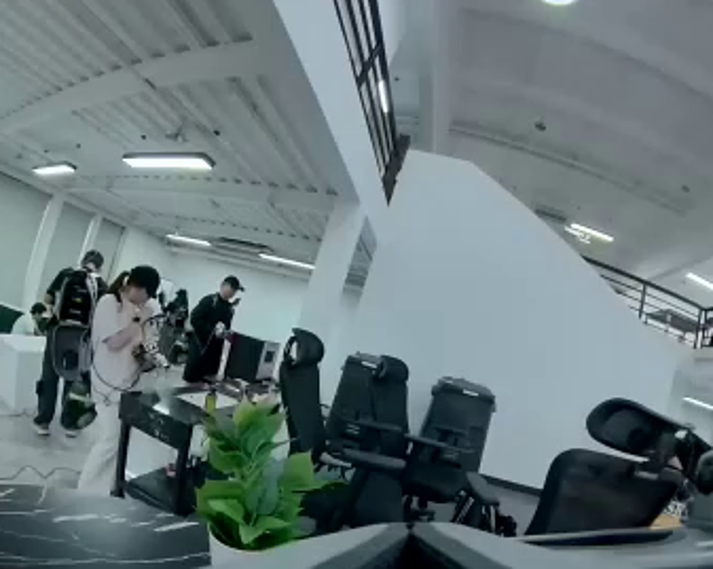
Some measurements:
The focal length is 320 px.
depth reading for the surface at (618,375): 3.0 m.
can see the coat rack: No.
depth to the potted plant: 0.4 m.
